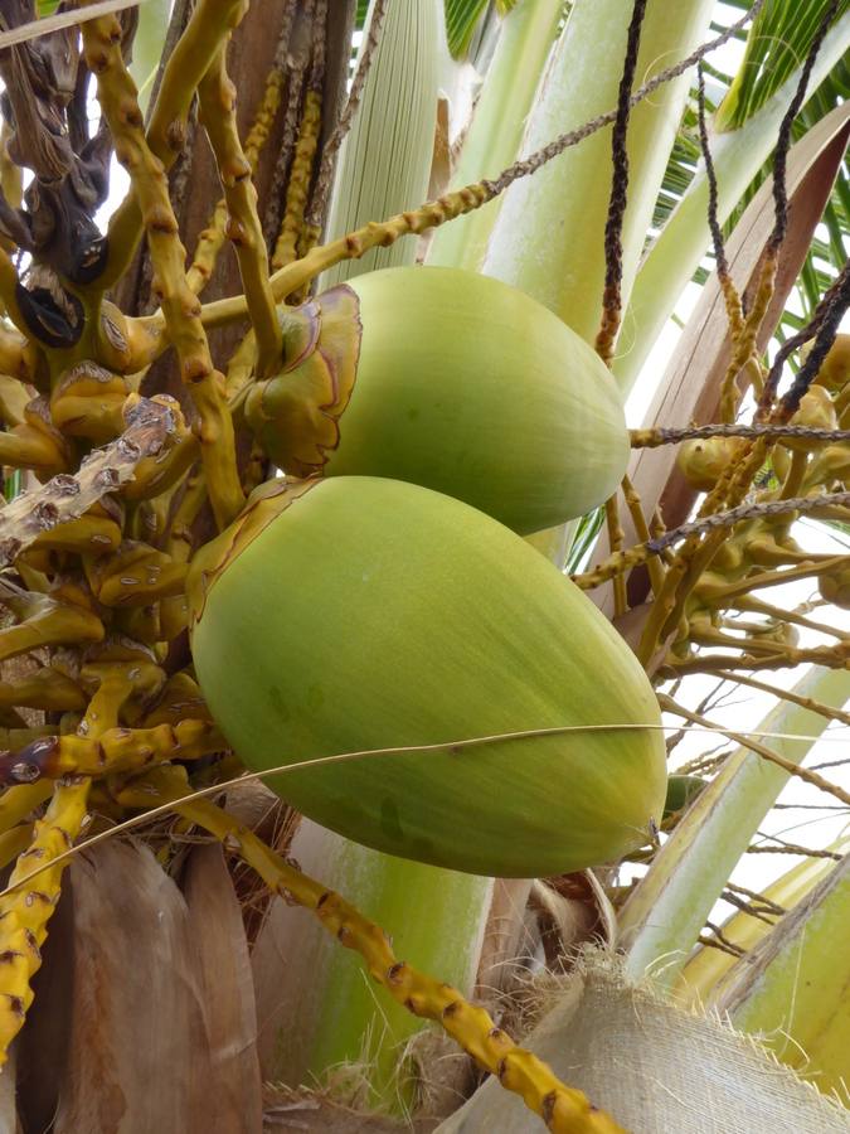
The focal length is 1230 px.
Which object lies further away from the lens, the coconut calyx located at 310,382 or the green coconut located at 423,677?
The coconut calyx.

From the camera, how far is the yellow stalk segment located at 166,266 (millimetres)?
505 millimetres.

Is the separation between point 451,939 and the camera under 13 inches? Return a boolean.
False

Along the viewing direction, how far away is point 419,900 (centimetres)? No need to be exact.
71 centimetres.

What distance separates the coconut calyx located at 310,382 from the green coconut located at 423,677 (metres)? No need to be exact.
0.18 metres.

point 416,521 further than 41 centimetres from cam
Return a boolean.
True

